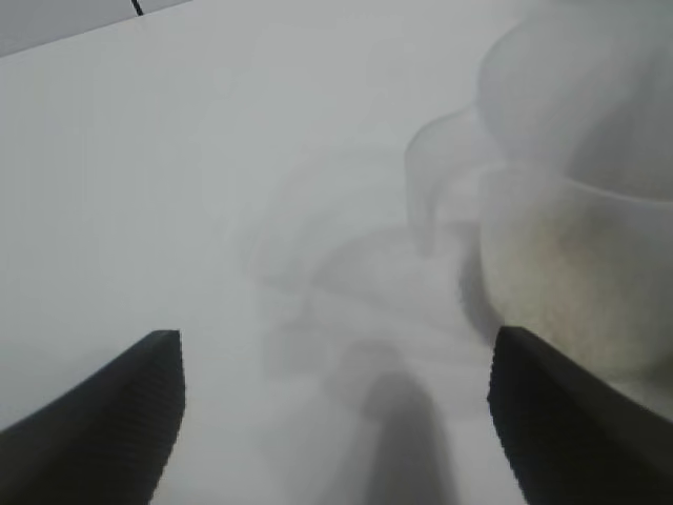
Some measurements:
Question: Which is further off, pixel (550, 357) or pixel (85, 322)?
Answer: It's pixel (85, 322).

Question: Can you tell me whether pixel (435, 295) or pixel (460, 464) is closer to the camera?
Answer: Pixel (460, 464).

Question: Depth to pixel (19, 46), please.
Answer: It's 34.4 cm away.

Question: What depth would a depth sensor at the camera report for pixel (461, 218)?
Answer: It's about 20.0 cm away.

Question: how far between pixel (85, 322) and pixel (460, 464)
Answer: About 13.5 cm, straight-line.

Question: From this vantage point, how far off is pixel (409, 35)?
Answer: 29.0 cm or so.

